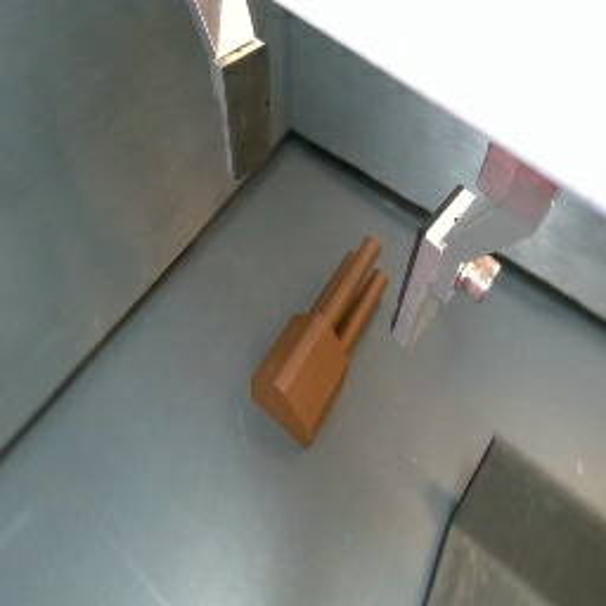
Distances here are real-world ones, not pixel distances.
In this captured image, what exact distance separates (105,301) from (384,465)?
7.07 inches

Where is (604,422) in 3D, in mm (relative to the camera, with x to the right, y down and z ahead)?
(186, 53, 221)

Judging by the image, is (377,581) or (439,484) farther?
(439,484)

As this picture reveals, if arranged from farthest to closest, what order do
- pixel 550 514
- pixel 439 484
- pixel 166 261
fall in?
1. pixel 166 261
2. pixel 439 484
3. pixel 550 514

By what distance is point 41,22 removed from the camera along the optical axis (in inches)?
7.95

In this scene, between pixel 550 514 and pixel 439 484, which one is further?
pixel 439 484

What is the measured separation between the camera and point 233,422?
21.3 cm

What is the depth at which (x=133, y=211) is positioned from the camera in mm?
234

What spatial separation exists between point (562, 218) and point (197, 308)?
249 mm

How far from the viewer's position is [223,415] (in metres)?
0.21

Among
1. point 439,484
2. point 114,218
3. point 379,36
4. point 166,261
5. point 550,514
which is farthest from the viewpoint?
point 166,261

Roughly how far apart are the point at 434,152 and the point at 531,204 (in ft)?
0.68

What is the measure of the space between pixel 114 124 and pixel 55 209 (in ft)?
0.17

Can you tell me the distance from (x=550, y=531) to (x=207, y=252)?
231 millimetres

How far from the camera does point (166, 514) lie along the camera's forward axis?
0.19 metres

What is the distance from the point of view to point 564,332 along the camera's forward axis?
0.25 m

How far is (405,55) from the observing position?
0.08 meters

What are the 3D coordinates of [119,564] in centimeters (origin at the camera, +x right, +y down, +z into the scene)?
(-8.6, 9.5, 17.9)

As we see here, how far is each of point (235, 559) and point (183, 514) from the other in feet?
0.11

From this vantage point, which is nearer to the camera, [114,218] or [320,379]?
[320,379]

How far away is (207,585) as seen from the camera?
177 mm

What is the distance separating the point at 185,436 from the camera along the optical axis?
8.18 inches

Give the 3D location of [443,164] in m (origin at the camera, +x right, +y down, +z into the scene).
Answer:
(0.109, -0.078, 0.273)
